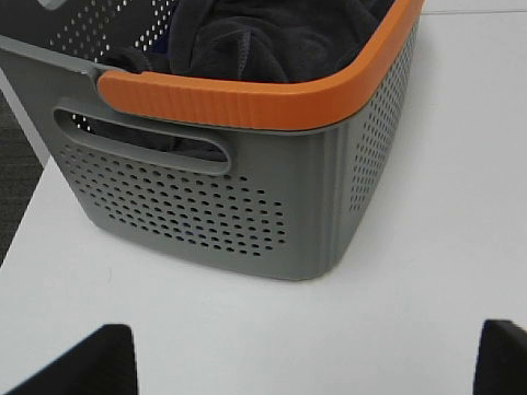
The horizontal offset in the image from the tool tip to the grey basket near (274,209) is 1.6 centimeters to the left.
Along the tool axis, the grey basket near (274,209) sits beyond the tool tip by 23.1 centimeters.
